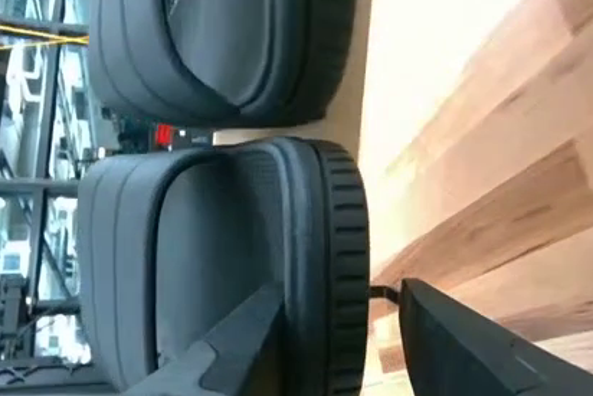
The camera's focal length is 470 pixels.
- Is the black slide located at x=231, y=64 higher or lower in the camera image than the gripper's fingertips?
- higher
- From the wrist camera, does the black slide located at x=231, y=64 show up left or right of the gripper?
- left
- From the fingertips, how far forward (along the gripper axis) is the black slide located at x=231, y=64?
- approximately 3.2 cm
